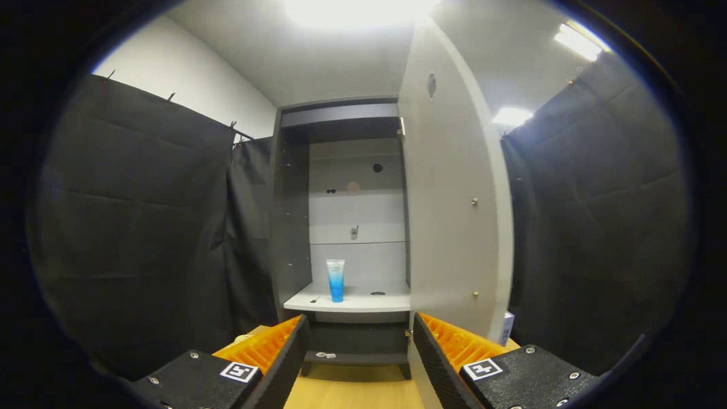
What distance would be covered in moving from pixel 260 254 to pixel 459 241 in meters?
1.07

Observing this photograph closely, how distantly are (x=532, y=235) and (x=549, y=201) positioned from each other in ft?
0.67

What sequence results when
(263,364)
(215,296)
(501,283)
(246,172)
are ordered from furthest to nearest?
1. (246,172)
2. (215,296)
3. (501,283)
4. (263,364)

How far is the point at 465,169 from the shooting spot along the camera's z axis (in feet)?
0.68

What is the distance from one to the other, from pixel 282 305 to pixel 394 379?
429 millimetres

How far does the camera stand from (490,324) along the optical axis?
132mm

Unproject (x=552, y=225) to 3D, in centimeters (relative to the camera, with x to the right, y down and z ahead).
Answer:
(80.4, 7.7, 68.7)

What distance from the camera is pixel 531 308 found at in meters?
0.68

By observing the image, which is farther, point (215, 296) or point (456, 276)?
point (215, 296)

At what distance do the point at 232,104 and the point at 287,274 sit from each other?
1905mm

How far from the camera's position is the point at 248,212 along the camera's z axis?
1.13 m

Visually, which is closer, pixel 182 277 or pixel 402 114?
pixel 402 114

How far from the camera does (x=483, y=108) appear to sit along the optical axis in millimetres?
163

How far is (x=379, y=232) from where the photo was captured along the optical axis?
774 millimetres

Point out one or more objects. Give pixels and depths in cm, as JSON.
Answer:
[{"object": "blue-and-white tube", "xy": [335, 279], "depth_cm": 53.6}, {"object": "tall grey cabinet", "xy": [291, 195], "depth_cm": 65.0}, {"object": "small white box", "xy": [507, 327], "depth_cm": 38.4}]

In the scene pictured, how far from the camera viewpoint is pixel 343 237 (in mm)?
780

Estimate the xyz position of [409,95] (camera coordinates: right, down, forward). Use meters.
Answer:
(0.099, -0.274, 0.425)

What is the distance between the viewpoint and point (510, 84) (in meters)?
1.64
